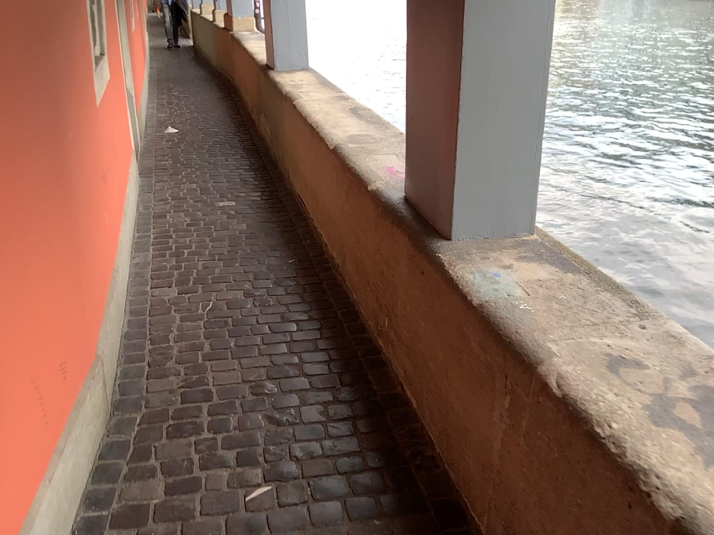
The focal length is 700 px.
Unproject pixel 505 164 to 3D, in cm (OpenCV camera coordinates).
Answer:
(44, -31, 211)

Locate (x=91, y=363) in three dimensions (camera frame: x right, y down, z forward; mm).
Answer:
(-811, 292, 2142)

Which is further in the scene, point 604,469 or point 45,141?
point 45,141

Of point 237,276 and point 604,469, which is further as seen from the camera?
point 237,276

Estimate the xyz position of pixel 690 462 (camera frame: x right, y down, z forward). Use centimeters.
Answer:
(56, 33, 120)

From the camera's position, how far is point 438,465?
2117 millimetres

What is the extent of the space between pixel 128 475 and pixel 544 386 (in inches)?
48.9

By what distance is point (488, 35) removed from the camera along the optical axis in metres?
1.94

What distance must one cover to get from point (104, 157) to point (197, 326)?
0.78m

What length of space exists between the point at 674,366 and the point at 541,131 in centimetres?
86

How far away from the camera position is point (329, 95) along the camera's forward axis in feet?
14.9

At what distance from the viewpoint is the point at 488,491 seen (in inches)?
69.6

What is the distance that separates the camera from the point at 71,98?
6.92 feet

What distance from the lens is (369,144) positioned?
10.8ft

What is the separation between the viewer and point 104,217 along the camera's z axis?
8.80ft

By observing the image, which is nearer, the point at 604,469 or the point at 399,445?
the point at 604,469

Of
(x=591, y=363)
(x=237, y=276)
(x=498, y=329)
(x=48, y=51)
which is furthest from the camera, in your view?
(x=237, y=276)

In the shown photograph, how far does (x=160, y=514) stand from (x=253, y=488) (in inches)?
10.2

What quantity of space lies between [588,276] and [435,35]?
0.83 meters

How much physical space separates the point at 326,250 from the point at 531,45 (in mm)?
1851

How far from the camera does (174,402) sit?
2364mm

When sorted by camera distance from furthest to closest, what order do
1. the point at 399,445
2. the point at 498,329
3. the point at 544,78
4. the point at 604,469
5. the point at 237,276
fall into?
the point at 237,276 > the point at 399,445 > the point at 544,78 > the point at 498,329 > the point at 604,469

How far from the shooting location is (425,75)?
218 cm
